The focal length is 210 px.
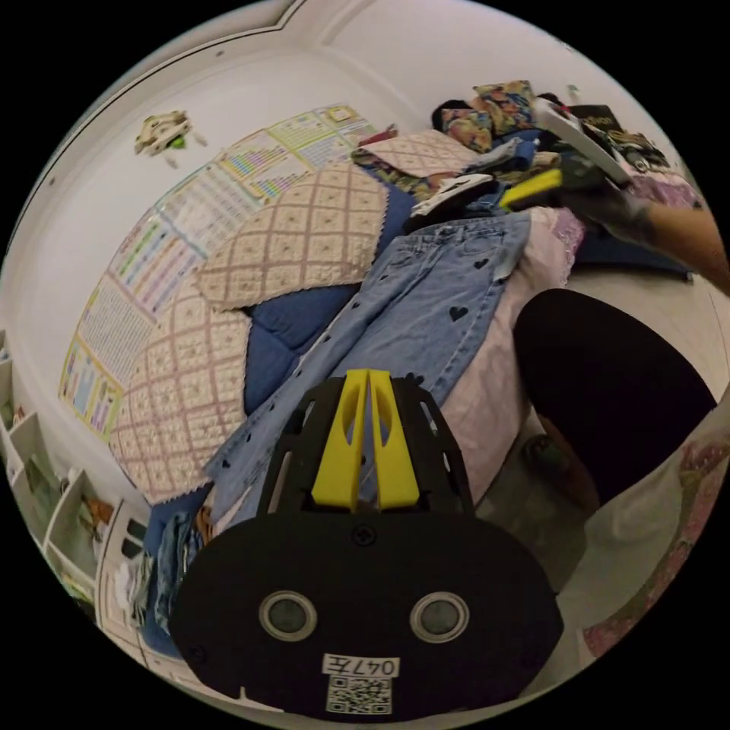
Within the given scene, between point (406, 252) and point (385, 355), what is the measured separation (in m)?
0.515

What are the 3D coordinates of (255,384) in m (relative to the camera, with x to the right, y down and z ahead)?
(-0.446, 0.049, 0.788)

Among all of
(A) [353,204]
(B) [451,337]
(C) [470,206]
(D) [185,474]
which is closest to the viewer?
(B) [451,337]

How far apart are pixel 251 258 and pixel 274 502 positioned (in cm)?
102.1

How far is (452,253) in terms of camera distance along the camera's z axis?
0.519 meters

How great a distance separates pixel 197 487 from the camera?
0.681 m

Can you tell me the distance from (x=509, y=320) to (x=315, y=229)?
89.1 centimetres

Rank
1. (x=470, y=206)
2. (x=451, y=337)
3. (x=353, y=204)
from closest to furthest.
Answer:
1. (x=451, y=337)
2. (x=470, y=206)
3. (x=353, y=204)

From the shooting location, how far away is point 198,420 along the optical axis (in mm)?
698

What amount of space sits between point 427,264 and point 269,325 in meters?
0.672

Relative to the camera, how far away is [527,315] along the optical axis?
0.973 feet

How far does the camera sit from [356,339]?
60.8 cm

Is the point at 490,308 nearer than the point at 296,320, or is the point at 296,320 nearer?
the point at 490,308

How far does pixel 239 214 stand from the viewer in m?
1.001

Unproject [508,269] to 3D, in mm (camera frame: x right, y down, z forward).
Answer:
(289, -209, 351)

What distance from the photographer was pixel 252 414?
78.7cm

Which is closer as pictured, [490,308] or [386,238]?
[490,308]

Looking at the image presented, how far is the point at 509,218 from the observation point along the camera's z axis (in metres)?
0.411

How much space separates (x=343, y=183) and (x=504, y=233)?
0.926 meters

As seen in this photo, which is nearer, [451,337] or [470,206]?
[451,337]

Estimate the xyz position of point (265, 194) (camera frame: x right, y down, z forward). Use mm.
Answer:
(-680, -1186, 1037)

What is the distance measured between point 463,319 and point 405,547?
1.292 ft

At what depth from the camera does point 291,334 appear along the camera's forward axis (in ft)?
2.863
